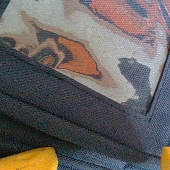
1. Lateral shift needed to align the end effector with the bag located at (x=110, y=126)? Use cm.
right: 0.2
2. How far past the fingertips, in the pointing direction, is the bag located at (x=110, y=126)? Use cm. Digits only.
1.1
